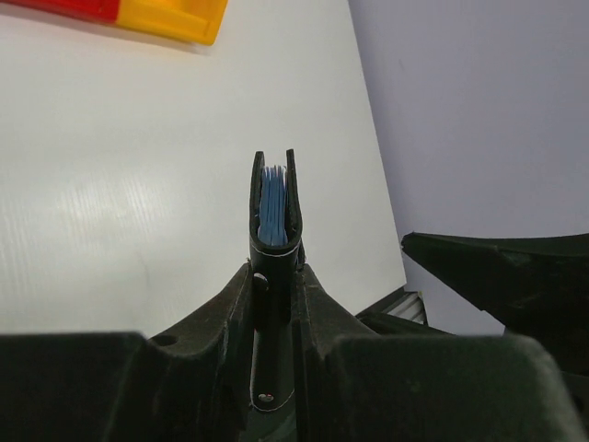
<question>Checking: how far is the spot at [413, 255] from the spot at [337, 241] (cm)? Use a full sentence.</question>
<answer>In the real scene, the spot at [413, 255] and the spot at [337, 241] are separated by 42.2 cm, point to point.</answer>
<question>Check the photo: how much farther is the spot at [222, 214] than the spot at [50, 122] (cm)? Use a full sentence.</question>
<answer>The spot at [222, 214] is farther from the camera than the spot at [50, 122] by 12.6 cm.</answer>
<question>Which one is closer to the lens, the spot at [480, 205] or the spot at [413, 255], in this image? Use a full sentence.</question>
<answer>When the spot at [480, 205] and the spot at [413, 255] are compared by distance to the camera, the closer is the spot at [413, 255].</answer>
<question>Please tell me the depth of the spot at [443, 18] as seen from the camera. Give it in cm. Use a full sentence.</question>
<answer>Along the camera's viewing axis, the spot at [443, 18] is 67.1 cm out.</answer>
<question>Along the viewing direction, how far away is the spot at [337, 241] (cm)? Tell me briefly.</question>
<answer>The depth of the spot at [337, 241] is 62.9 cm.</answer>
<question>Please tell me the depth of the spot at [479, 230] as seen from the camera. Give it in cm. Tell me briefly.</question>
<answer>The spot at [479, 230] is at a depth of 69.6 cm.</answer>
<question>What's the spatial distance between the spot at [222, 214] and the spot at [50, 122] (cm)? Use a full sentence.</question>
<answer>The direct distance between the spot at [222, 214] and the spot at [50, 122] works out to 20.5 cm.</answer>
